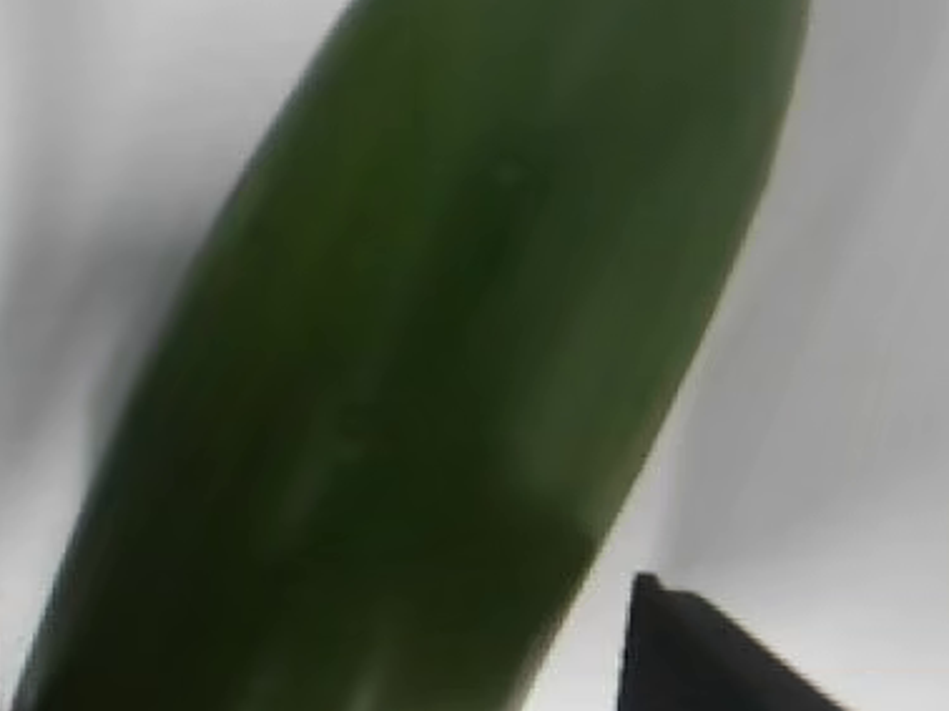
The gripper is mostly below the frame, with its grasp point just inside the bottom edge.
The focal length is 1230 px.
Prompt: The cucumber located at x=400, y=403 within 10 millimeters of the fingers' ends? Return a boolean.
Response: False

